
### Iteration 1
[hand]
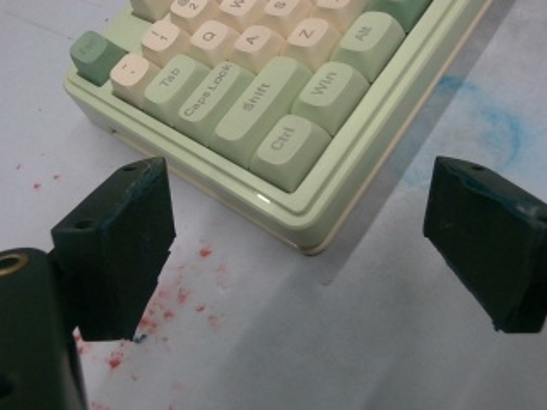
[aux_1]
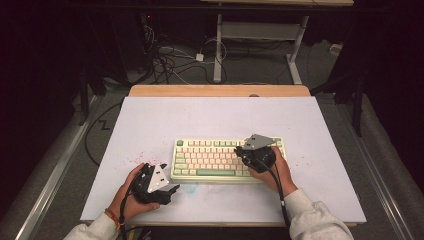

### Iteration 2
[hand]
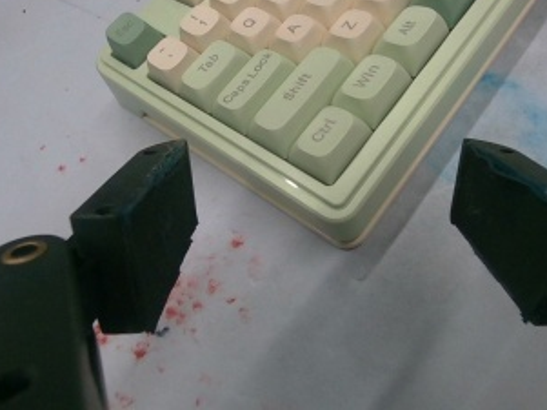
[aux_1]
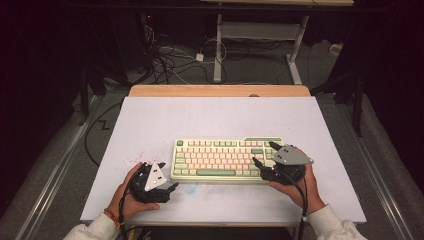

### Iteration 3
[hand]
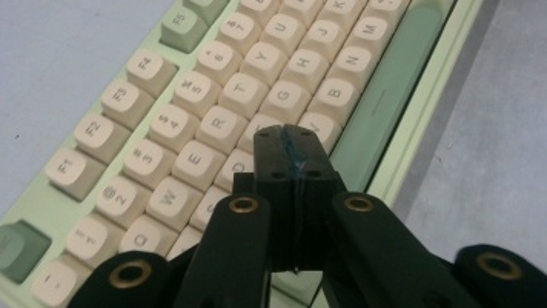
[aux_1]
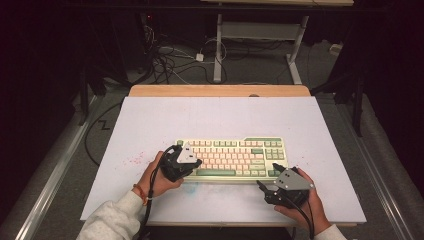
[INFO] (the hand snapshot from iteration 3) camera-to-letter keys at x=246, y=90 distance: 14.6 centimeters.
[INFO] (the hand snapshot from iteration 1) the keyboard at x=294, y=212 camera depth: 11.2 centimeters.
